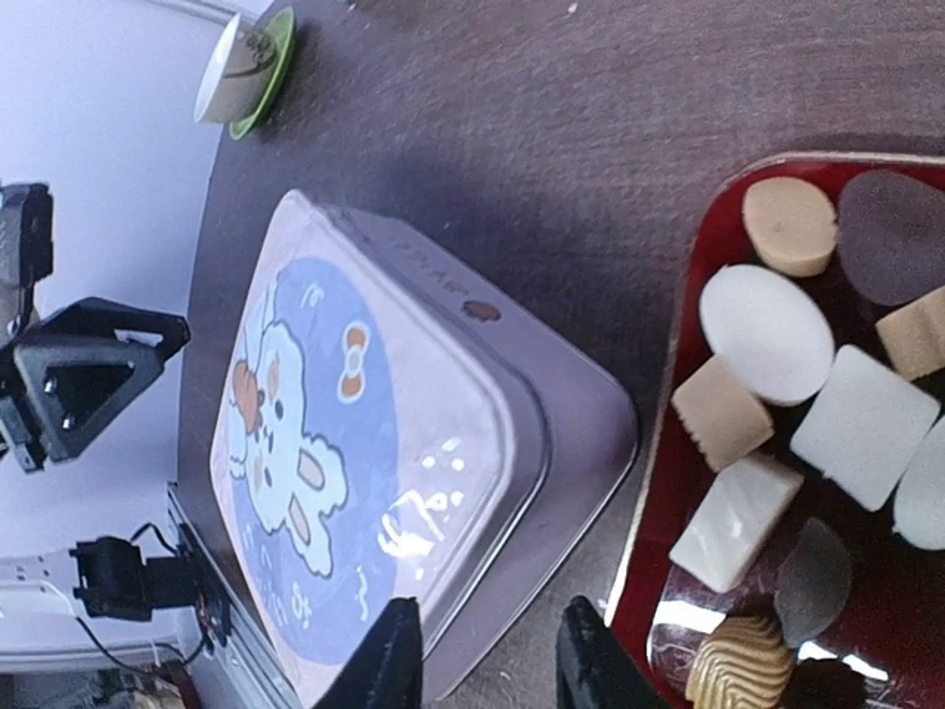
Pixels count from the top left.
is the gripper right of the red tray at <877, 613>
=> no
